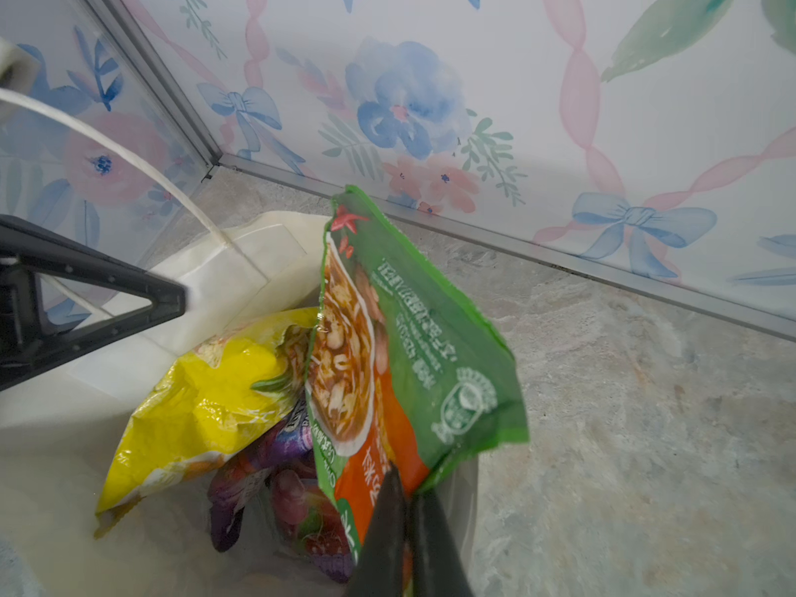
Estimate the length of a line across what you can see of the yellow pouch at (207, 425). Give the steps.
Physical span ≈ 5.8 cm
Opposite edges: (166, 373), (232, 456)
Span in pixels = sqrt((232 - 166)^2 + (456 - 373)^2) = 106 px
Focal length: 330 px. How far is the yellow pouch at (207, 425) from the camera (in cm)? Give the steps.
Distance = focal length * physical span / span in pixels = 330 * 5.8 / 106 = 18.1 cm
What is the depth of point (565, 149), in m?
0.36
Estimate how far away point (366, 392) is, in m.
0.11
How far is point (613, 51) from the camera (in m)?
0.28
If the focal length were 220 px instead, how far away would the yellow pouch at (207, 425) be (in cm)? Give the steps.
Distance = focal length * physical span / span in pixels = 220 * 5.8 / 106 = 12.0 cm
